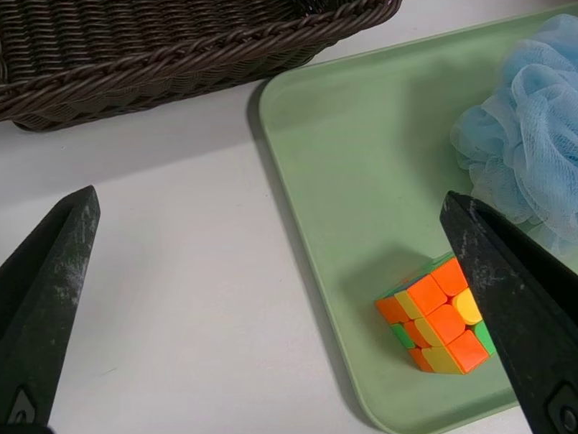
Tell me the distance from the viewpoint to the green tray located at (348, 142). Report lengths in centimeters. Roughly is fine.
36 centimeters

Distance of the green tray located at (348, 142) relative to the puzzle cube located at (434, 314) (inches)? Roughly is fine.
6 inches

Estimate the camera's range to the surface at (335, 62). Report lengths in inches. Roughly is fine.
14 inches

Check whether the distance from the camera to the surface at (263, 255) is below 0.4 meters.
yes

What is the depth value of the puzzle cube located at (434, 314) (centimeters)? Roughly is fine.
27 centimeters

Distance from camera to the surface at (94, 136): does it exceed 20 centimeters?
yes

